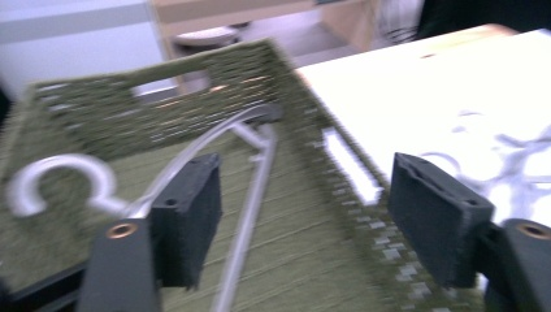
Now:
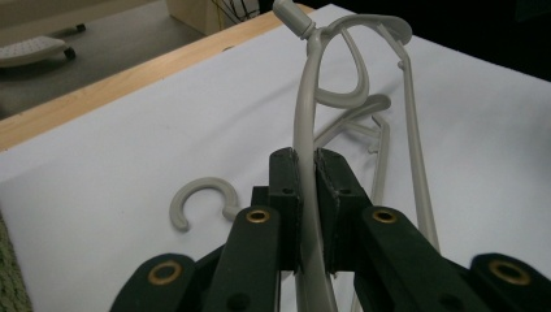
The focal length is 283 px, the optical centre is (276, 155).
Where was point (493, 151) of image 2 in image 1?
out of view
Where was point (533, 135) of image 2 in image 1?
out of view
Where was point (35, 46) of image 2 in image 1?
[215, 32]
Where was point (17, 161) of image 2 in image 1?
hidden
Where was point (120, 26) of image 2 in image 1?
[276, 25]
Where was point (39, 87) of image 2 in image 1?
hidden
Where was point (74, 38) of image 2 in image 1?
[240, 30]
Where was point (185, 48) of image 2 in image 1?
[390, 48]
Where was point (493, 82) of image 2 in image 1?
out of view
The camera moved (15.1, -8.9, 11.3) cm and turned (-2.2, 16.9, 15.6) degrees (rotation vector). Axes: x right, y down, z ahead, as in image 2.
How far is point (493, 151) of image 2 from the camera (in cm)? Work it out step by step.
Same point in image 1: out of view, so can't triangulate
Depth ≈ 32.2 cm
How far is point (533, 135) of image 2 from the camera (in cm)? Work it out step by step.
Same point in image 1: out of view, so can't triangulate
Depth ≈ 33.9 cm
